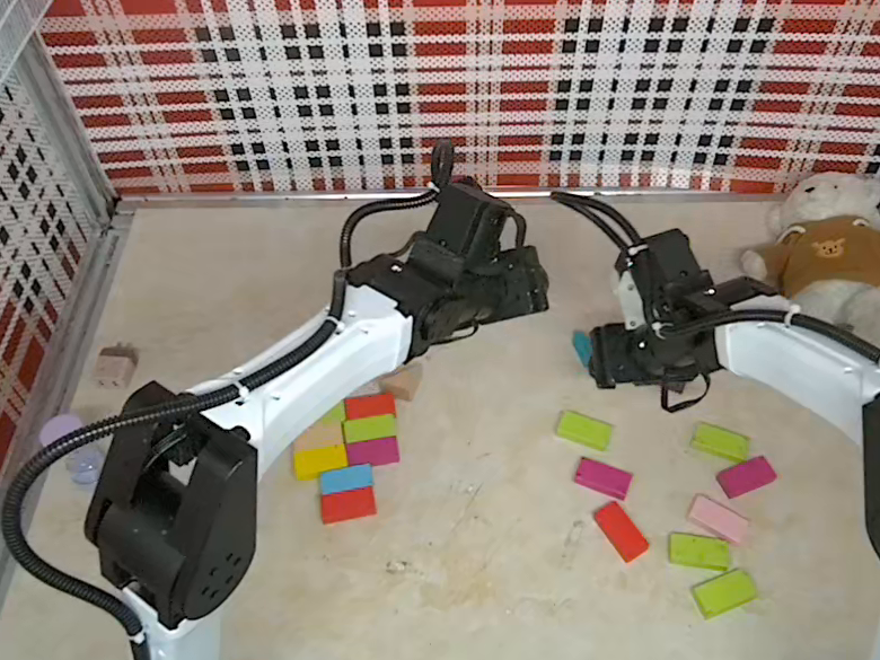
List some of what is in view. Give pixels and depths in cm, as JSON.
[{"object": "red block", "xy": [384, 406], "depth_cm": 100.8}, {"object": "blue rectangular block", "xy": [335, 480], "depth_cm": 95.2}, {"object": "pink rectangular block", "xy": [714, 517], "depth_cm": 91.5}, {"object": "lime green block lowest", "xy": [719, 592], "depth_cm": 86.6}, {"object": "lime green block", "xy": [701, 551], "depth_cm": 88.5}]
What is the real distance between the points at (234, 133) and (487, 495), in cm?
63.6
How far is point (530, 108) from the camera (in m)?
1.182
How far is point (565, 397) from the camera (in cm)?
101.7
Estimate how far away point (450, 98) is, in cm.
116.4
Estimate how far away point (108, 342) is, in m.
1.070
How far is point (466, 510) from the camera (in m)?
0.927
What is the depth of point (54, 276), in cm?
115.6
